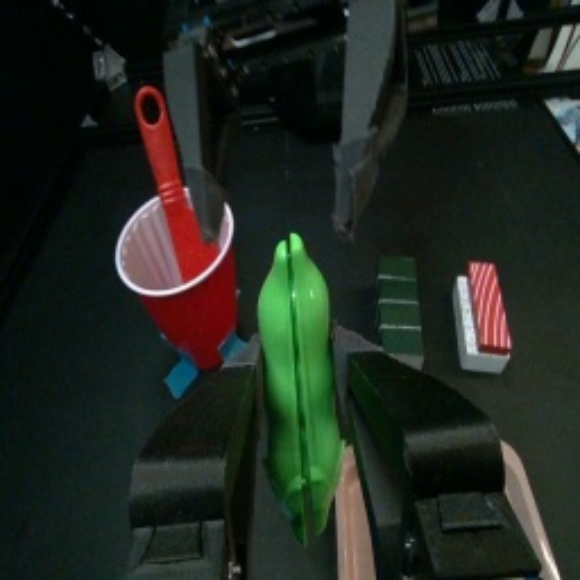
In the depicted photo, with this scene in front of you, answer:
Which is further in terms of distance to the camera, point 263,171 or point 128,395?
point 263,171

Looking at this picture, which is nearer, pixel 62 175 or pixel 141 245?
pixel 141 245

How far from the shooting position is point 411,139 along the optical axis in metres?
0.57

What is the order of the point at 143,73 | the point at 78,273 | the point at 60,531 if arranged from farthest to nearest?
1. the point at 143,73
2. the point at 78,273
3. the point at 60,531

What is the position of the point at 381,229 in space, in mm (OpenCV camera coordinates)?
(121, -63, 474)

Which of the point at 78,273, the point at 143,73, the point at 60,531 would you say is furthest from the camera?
the point at 143,73

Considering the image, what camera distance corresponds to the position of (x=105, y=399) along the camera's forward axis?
379 millimetres

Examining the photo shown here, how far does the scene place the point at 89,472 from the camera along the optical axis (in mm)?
341

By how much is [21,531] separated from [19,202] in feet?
1.18

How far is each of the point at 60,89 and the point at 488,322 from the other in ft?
2.35

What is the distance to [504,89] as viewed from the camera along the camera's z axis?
60.9 centimetres

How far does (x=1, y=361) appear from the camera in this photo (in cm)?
41.7

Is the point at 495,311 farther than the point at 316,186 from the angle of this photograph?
No

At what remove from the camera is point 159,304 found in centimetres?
29.6

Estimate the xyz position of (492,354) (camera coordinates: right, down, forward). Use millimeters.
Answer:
(196, 45, 342)

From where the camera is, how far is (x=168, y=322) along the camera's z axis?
31.4 centimetres

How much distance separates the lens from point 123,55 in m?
0.80

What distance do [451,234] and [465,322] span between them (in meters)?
0.13

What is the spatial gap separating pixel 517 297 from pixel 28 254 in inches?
25.21

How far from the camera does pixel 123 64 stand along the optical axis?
792mm

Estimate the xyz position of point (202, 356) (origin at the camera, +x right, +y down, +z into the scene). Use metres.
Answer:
(-0.091, 0.049, 0.364)

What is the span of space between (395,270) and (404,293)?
0.081 ft

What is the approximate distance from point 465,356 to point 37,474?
431mm
